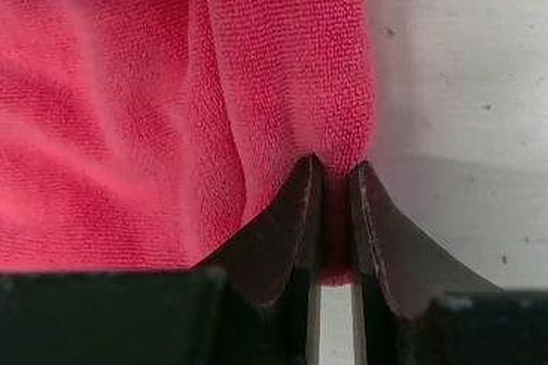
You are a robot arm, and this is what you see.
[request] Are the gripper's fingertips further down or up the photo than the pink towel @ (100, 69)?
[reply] In the photo, the gripper's fingertips appear further down.
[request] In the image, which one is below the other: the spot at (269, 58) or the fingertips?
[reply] In the image, the fingertips are below the spot at (269, 58).
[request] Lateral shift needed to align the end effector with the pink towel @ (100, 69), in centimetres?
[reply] 6.3 centimetres left.
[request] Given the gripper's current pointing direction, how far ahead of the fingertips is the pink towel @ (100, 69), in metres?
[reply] Around 0.025 metres to go.
